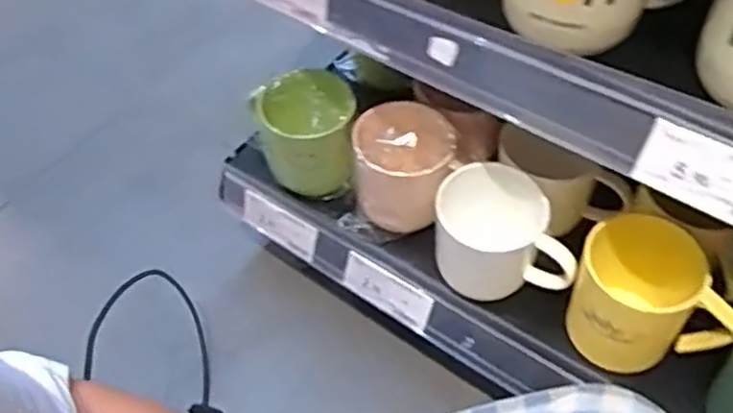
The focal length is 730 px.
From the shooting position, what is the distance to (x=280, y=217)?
27.15 inches

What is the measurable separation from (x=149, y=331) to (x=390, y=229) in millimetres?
301

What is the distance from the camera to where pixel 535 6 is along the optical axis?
1.414 feet

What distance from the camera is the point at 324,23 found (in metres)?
0.54

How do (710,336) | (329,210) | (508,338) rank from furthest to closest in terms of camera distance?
(329,210), (508,338), (710,336)

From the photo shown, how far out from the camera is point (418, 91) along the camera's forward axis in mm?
629

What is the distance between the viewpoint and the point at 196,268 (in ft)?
2.71

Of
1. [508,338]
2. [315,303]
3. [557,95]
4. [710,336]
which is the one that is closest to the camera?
[557,95]

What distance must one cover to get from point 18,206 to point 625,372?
0.74 m

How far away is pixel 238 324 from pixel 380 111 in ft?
0.98

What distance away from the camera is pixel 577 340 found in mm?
568

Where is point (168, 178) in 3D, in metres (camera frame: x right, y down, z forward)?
(-0.251, -0.036, 0.924)

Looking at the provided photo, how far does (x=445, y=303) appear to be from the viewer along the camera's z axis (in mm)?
614

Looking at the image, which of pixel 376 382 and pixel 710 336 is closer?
pixel 710 336

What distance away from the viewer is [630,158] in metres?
0.44

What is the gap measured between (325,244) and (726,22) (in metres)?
0.38

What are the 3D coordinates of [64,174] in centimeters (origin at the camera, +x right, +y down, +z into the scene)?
(-39.2, -4.2, 94.8)

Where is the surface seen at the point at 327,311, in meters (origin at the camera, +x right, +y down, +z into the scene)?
(-0.041, 0.111, 0.767)

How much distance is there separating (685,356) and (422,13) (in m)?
0.32

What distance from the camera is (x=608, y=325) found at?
0.52 metres

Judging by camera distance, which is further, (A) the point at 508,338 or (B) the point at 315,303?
(B) the point at 315,303

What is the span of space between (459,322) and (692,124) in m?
0.27

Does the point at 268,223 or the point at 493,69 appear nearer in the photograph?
the point at 493,69
